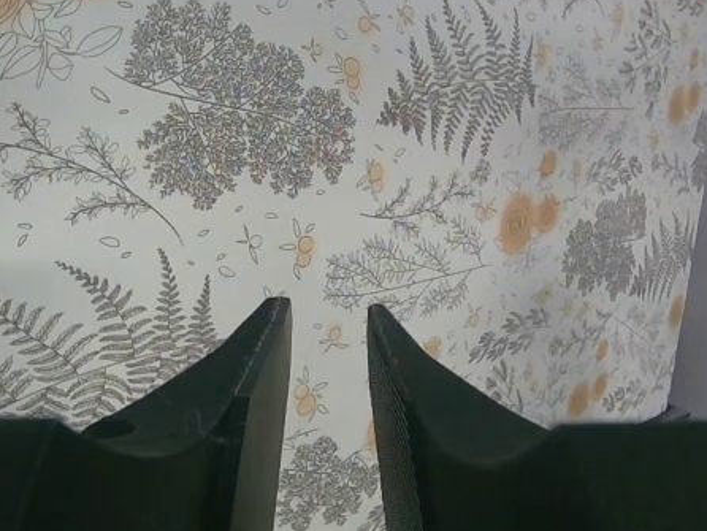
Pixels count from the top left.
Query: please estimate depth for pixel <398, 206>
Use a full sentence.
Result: Pixel <398, 206> sits 36.7 centimeters from the camera.
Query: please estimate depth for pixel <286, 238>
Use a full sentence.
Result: Pixel <286, 238> sits 31.5 centimeters from the camera.
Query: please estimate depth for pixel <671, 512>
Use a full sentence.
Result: Pixel <671, 512> sits 3.1 centimeters from the camera.
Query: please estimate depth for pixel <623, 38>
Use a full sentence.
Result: Pixel <623, 38> sits 51.2 centimeters from the camera.
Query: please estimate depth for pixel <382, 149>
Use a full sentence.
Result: Pixel <382, 149> sits 34.9 centimeters from the camera.
